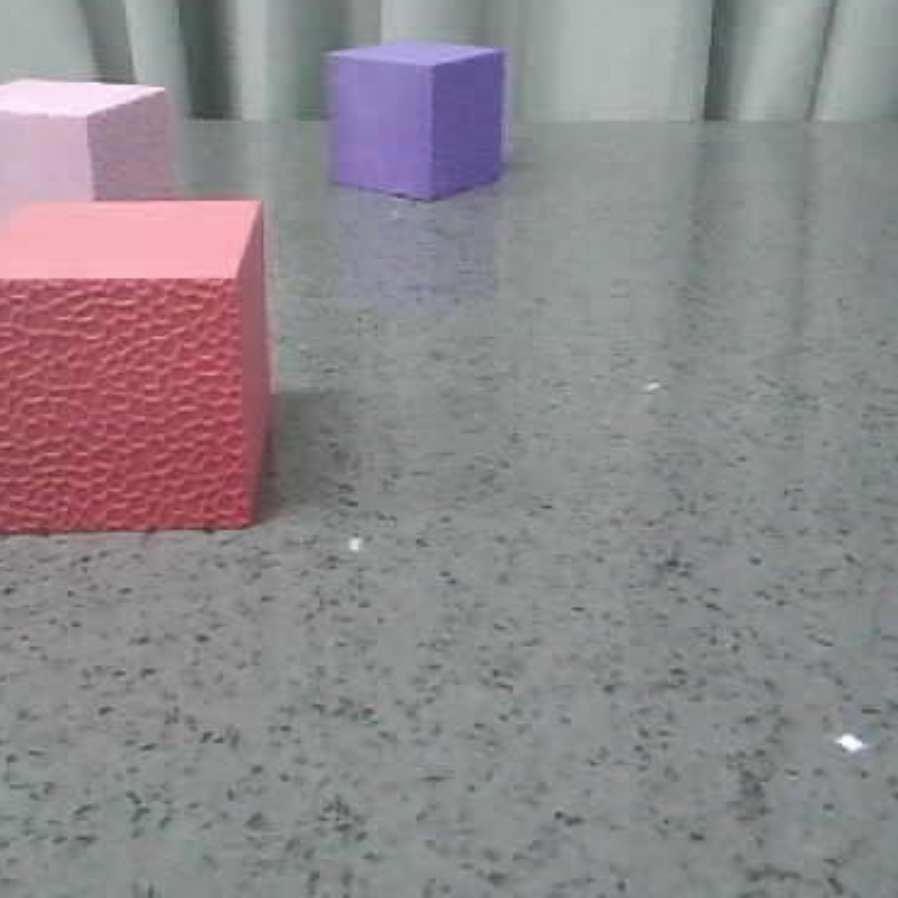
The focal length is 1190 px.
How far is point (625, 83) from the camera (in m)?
0.691
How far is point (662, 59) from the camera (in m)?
0.681
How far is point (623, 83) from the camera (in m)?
0.692
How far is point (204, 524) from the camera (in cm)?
26.6
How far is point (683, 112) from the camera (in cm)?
69.5
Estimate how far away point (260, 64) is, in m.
0.706
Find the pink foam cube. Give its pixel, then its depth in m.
(35, 141), 0.409 m
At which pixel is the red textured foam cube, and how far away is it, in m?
(114, 357), 0.249 m
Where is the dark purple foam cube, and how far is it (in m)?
(424, 122), 0.518 m
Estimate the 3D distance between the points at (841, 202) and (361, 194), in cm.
32.8
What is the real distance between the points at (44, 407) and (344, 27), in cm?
57.9
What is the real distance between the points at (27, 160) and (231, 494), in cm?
20.6
